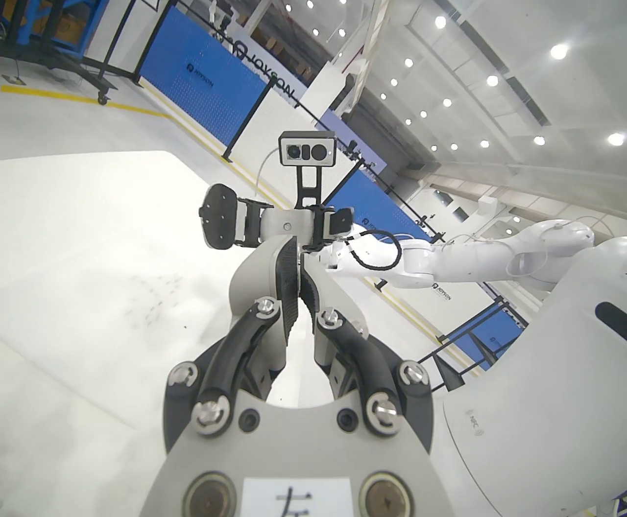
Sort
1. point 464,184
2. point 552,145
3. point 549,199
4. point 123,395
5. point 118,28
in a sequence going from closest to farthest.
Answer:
1. point 123,395
2. point 118,28
3. point 552,145
4. point 549,199
5. point 464,184

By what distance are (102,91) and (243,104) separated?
5.268 feet

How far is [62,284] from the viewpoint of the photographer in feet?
0.865

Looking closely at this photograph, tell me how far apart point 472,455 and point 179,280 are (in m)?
0.519

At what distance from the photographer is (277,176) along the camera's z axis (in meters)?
3.413

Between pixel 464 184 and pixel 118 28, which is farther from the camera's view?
pixel 464 184

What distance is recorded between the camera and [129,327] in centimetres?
28.8

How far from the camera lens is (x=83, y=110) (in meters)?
1.690

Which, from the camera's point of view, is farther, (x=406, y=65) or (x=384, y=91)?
(x=384, y=91)

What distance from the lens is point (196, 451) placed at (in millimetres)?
54

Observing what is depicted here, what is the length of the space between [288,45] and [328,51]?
888 millimetres

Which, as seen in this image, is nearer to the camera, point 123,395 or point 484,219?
point 123,395

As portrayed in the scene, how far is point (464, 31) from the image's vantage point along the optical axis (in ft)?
10.153

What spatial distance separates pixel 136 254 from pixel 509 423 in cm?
60.3

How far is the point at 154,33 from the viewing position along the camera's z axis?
8.461 ft

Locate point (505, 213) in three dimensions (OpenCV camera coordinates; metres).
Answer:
(4.350, -0.998, 4.894)

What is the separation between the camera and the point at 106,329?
0.268 m

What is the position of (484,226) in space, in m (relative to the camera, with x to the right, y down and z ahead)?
(3.974, -0.736, 5.056)

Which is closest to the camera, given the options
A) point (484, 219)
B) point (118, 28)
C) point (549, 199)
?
point (118, 28)

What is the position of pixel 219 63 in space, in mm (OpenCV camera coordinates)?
(-1086, -2473, 2820)

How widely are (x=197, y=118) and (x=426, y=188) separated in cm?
544.2

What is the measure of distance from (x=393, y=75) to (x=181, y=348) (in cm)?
673.2

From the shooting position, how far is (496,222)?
5.036m
